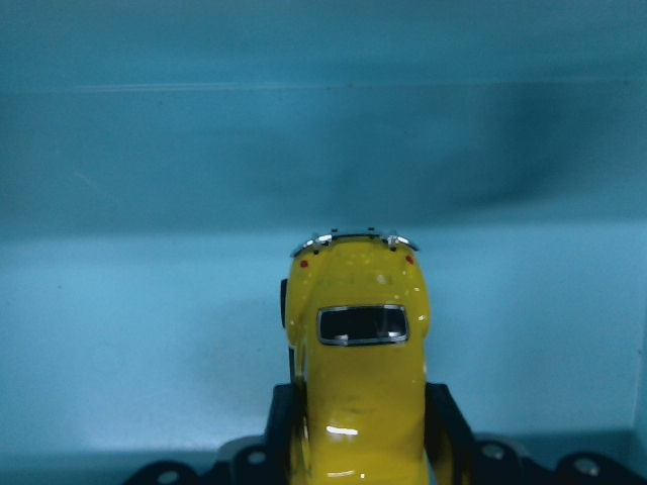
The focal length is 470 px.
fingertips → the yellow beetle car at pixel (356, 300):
4 centimeters
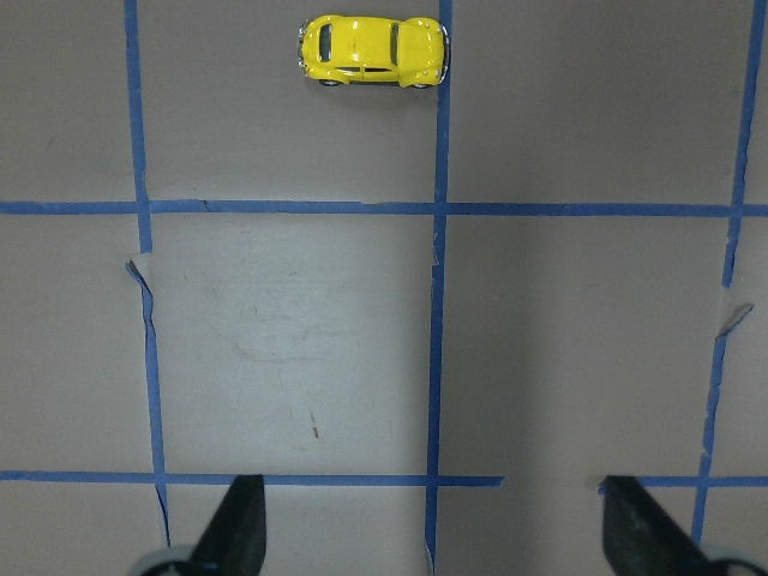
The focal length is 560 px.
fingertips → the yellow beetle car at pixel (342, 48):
34 centimeters
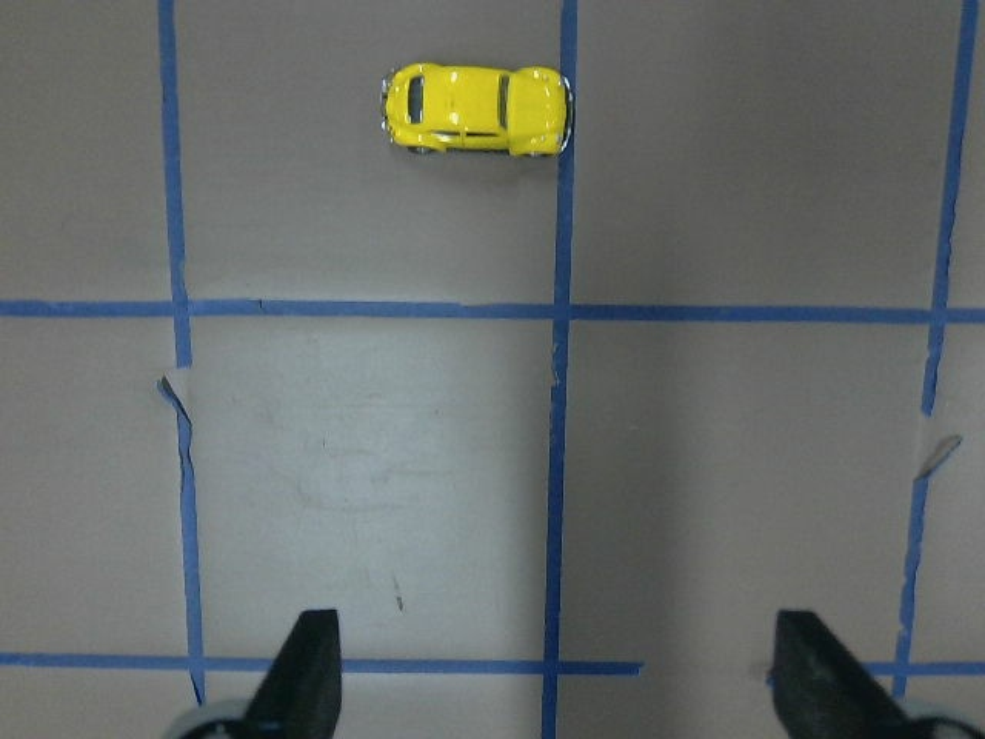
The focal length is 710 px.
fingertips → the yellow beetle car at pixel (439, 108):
32 centimeters
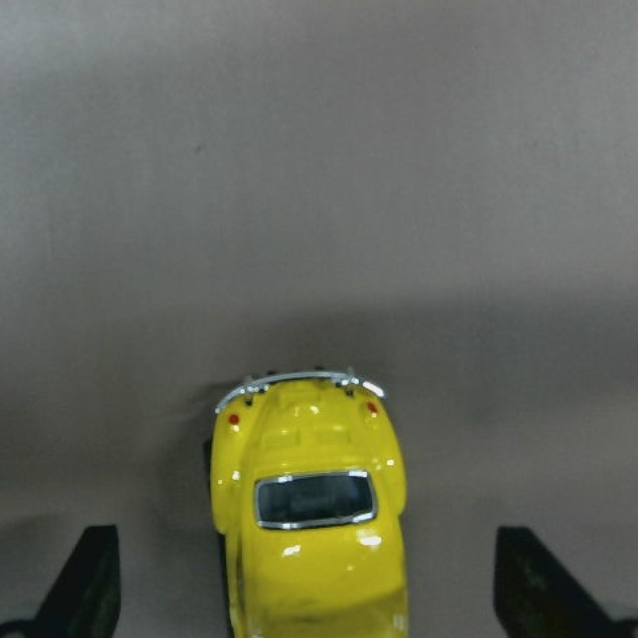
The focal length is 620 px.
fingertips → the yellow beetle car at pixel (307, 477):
3 centimeters
